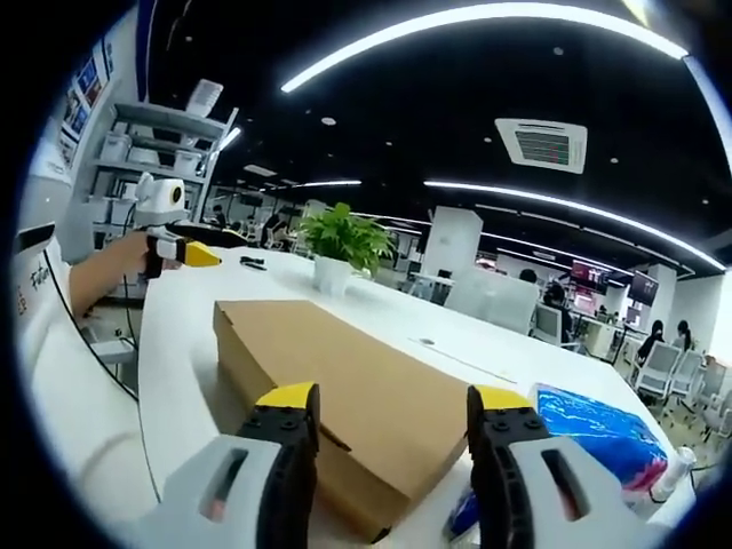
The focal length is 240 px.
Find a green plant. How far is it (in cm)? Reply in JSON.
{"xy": [339, 235], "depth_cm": 81.1}
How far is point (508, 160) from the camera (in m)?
2.69
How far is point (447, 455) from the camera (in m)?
0.11
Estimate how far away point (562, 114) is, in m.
1.41
